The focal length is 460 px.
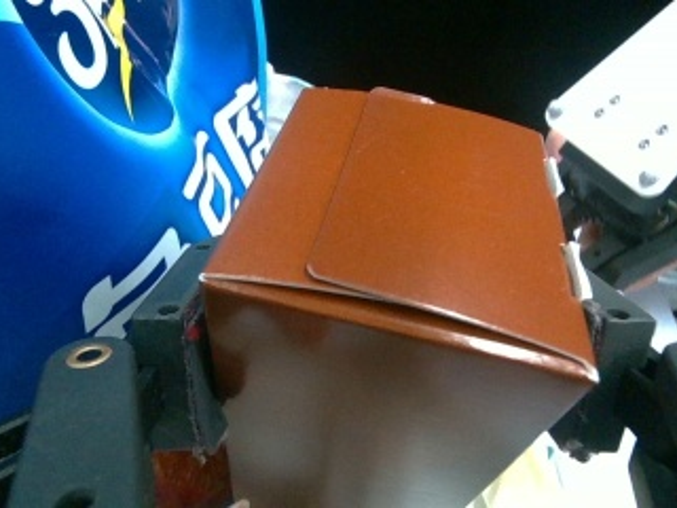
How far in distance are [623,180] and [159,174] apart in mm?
160

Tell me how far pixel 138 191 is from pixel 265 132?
3.30 inches

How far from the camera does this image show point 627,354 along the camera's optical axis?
76mm

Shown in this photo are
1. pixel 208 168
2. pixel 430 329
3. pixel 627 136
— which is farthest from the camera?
pixel 627 136

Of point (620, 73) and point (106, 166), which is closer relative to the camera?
point (106, 166)

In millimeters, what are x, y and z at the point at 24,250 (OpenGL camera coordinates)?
(-51, 1, -72)

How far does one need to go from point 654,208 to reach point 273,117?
17.5 centimetres

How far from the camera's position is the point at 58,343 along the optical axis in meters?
0.078

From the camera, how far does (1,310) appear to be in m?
0.071

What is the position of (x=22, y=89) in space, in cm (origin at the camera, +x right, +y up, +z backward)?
(-4.9, 2.6, -7.0)

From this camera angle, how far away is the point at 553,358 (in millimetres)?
65

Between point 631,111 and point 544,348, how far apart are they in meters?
0.153

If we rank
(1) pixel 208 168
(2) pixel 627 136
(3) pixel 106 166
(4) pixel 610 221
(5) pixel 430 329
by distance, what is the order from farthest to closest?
(4) pixel 610 221 → (2) pixel 627 136 → (1) pixel 208 168 → (3) pixel 106 166 → (5) pixel 430 329

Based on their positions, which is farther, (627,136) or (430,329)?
(627,136)

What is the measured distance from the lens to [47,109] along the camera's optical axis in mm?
75

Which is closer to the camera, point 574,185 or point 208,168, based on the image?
point 208,168

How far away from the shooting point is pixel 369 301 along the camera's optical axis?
6.7 centimetres

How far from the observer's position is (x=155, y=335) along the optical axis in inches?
2.79

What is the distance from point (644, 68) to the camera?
0.177 m

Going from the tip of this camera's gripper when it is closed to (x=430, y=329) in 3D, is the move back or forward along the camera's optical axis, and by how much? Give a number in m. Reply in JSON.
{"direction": "back", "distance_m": 0.049}

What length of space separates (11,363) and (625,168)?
194 millimetres

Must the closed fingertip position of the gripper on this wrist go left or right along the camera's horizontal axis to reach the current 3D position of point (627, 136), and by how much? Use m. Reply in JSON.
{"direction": "right", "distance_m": 0.101}

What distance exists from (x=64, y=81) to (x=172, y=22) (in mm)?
51

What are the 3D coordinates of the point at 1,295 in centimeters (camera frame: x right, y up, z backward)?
(-5.3, -0.6, -7.0)

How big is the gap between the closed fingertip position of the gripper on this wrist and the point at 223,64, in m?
0.086

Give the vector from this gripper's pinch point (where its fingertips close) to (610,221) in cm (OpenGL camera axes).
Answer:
(11.9, 2.3, -10.1)

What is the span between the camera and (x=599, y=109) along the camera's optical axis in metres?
0.182
